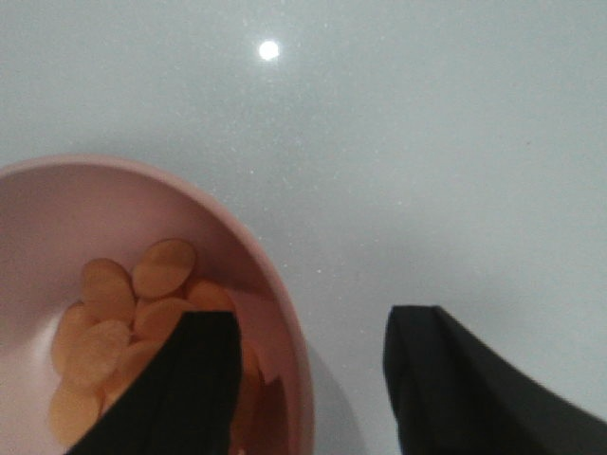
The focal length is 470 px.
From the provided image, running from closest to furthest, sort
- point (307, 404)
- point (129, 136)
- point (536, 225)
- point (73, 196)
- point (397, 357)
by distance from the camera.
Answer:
point (397, 357), point (307, 404), point (73, 196), point (536, 225), point (129, 136)

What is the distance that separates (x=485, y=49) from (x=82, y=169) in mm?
158

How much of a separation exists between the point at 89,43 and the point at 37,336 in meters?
0.127

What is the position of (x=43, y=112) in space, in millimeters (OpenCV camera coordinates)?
(-112, -45, 205)

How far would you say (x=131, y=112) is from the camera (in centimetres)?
20.1

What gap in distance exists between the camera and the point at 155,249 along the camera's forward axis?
6.54 inches

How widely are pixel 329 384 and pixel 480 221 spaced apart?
0.083 meters

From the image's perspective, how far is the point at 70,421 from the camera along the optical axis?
0.165 meters

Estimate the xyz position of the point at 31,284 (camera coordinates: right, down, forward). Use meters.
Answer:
(-0.091, 0.023, 0.159)

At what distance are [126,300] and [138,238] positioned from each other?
0.023m

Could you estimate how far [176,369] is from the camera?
0.299 feet

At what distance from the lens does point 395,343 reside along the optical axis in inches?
4.01

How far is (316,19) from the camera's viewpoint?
20.1 cm

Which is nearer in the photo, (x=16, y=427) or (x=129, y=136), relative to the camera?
(x=16, y=427)

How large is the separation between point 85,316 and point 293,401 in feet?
0.282

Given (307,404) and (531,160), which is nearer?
(307,404)

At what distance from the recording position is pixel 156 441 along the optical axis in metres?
0.074

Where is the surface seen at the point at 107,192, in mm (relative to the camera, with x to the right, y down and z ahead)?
(-63, -8, 153)

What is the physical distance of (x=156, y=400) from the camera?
83mm

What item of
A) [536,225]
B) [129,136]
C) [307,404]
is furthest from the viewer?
[129,136]

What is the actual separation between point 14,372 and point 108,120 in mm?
104

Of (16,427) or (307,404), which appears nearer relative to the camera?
(307,404)

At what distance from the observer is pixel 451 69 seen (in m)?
0.190
